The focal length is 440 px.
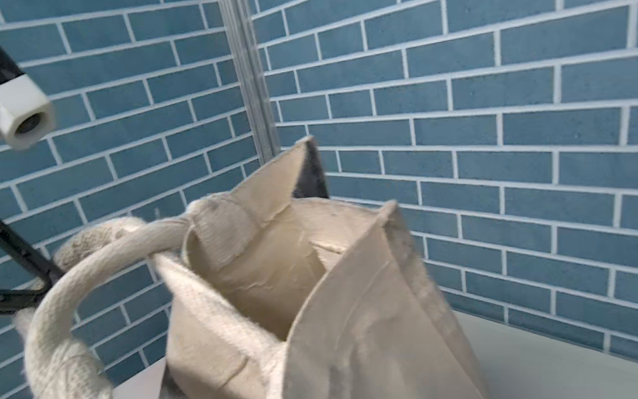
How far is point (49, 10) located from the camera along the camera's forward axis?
623mm

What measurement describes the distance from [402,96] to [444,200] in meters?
0.144

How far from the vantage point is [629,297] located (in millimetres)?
484

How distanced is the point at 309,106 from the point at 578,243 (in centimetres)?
45.0

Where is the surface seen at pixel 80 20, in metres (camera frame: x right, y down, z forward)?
(-0.326, -0.222, 0.650)

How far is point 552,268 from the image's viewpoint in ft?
1.771

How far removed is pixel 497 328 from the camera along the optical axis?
0.572m

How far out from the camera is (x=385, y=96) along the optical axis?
2.125 feet

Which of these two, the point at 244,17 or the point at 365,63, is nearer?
the point at 365,63

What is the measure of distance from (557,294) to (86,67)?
695 mm

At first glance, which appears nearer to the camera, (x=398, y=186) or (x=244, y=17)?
(x=398, y=186)

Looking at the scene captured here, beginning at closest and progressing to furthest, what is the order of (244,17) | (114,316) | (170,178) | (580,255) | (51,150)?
(580,255), (51,150), (114,316), (170,178), (244,17)

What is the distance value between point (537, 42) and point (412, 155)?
206 mm

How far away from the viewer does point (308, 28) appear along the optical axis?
0.715 metres

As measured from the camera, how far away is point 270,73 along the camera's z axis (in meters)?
0.812

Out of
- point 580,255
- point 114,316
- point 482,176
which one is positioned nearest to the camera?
point 580,255

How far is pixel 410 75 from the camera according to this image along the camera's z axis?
1.987ft

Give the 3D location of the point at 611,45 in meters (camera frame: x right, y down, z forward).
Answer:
(0.274, -0.131, 0.439)

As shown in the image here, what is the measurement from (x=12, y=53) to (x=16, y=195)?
0.167 meters

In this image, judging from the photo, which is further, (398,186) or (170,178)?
(170,178)

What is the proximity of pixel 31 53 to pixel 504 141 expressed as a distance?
23.93 inches

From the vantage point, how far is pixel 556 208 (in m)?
0.516

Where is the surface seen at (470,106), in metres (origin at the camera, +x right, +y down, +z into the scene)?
(0.184, -0.101, 0.558)
